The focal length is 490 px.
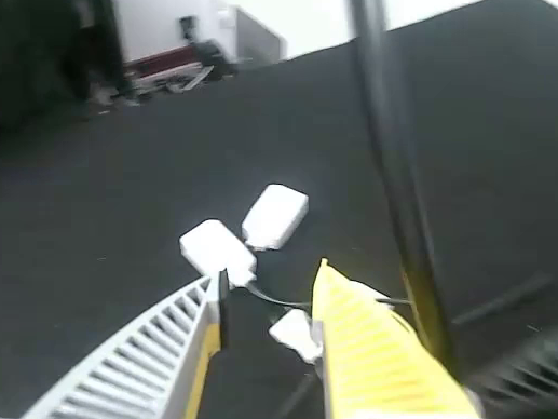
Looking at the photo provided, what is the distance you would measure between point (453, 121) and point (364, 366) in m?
0.441

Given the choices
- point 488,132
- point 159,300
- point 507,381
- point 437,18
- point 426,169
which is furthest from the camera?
point 437,18

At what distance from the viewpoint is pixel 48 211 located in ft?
1.329

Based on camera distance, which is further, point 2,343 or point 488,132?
point 488,132

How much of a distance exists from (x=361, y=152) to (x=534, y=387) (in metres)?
0.350

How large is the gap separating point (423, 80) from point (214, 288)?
18.83 inches

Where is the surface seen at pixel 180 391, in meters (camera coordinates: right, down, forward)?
(-0.018, 0.034, 0.091)

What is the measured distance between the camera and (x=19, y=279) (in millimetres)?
360

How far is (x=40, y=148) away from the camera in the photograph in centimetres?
45.9

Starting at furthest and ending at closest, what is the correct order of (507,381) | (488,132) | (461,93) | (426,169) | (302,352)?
(461,93) > (488,132) > (426,169) > (302,352) > (507,381)

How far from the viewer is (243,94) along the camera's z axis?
518 mm

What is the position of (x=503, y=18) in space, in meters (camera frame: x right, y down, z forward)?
(0.278, -0.237, 0.623)

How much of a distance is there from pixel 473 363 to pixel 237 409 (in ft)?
0.501

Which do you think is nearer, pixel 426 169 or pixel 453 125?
pixel 426 169

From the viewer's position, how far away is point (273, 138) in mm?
469

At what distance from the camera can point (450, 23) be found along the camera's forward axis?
0.616 meters

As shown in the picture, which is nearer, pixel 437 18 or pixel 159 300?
pixel 159 300

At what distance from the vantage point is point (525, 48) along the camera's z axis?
0.578 meters

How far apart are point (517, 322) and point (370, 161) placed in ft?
0.579

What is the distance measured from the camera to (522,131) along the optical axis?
0.479m

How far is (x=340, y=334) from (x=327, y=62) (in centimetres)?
49.8

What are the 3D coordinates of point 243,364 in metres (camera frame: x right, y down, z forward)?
(-0.023, 0.100, 0.320)

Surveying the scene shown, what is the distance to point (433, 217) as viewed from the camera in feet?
1.332
